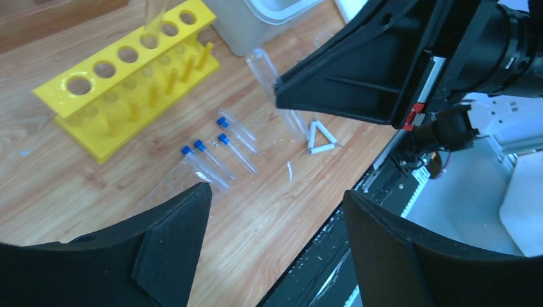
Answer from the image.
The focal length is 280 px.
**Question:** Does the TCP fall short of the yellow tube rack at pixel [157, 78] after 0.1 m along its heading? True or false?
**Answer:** True.

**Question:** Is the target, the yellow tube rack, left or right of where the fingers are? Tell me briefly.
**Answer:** Left, as far as I can tell.

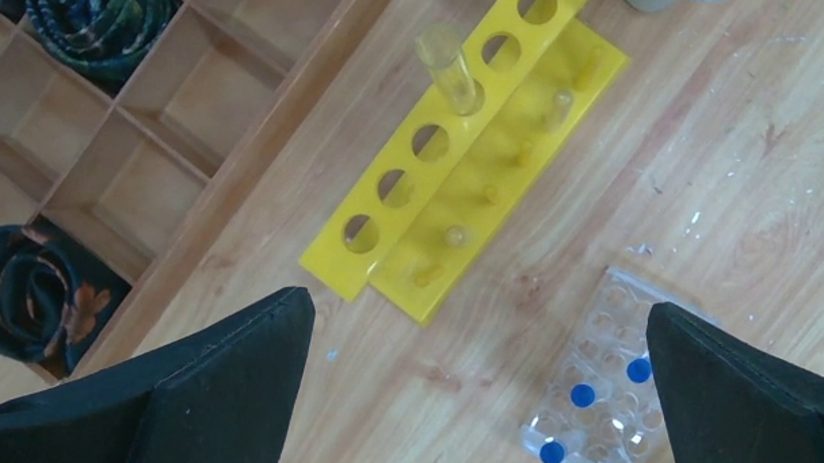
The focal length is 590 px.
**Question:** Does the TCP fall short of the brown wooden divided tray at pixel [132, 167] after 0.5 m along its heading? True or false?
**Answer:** False.

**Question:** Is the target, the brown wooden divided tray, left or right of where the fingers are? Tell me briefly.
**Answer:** Left, as far as I can tell.

